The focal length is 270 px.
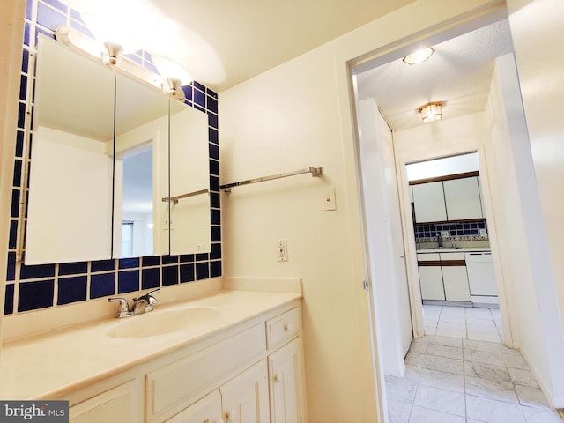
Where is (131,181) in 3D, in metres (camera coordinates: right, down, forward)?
(-0.75, -0.15, 1.32)

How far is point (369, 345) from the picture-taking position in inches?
48.2

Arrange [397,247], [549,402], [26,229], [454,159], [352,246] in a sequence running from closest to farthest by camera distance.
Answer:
[26,229] < [352,246] < [549,402] < [397,247] < [454,159]

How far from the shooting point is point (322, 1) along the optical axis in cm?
120

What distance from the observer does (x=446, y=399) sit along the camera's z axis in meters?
1.72

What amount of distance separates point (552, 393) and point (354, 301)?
4.81ft

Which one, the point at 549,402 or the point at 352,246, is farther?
the point at 549,402

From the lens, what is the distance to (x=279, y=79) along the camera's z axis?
63.7 inches

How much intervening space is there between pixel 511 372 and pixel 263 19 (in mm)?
2900

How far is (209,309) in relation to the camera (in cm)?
125

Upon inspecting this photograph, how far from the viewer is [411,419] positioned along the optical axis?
157 centimetres

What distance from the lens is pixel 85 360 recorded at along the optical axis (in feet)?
2.35

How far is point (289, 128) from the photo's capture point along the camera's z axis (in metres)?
1.55

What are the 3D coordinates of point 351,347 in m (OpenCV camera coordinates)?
(0.33, 0.66, 1.28)

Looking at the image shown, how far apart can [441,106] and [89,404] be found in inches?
120

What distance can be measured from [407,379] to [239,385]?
5.28 ft

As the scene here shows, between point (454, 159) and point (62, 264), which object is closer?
point (62, 264)

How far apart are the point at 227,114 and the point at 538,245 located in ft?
7.16

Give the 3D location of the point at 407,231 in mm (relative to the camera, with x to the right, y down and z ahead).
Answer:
(1354, 214, 2861)

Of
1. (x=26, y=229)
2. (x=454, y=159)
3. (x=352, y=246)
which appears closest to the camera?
(x=26, y=229)

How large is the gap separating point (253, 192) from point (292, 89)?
654 millimetres

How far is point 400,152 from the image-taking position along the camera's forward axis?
9.89 feet
